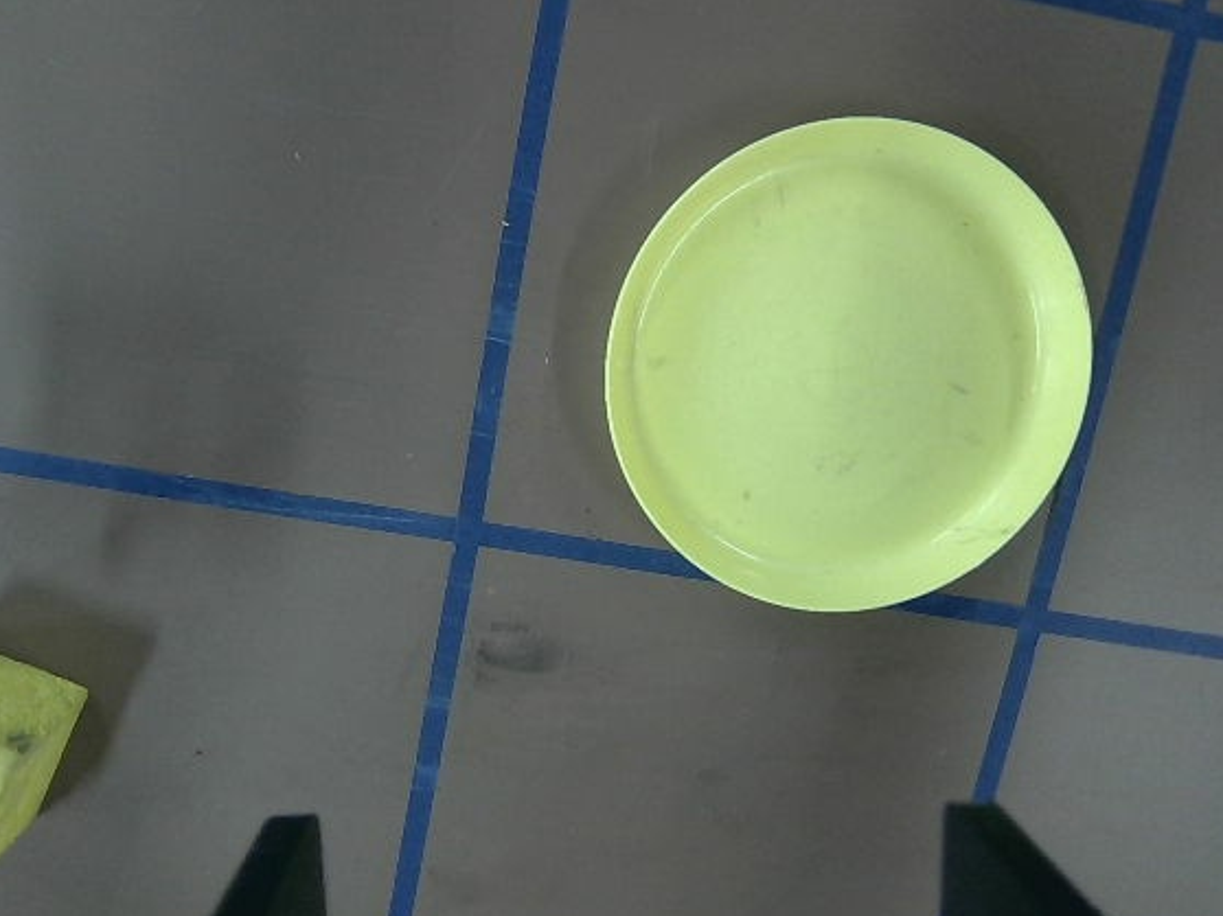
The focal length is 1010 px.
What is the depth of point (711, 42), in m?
0.366
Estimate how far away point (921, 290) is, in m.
0.383
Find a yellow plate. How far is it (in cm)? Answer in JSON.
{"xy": [847, 345], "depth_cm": 38.6}
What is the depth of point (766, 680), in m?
0.415
